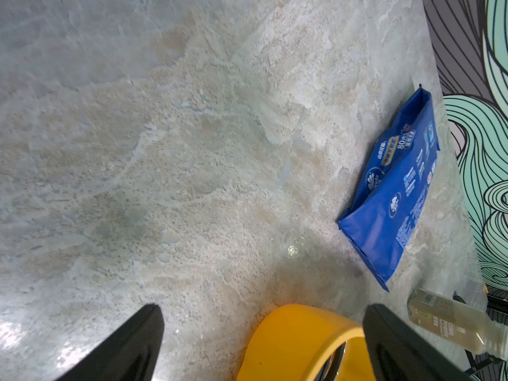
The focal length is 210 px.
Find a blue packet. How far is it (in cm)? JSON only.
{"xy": [378, 223], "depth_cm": 22.9}
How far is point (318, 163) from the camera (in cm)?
20.7
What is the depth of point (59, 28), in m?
0.101
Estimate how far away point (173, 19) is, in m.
0.129
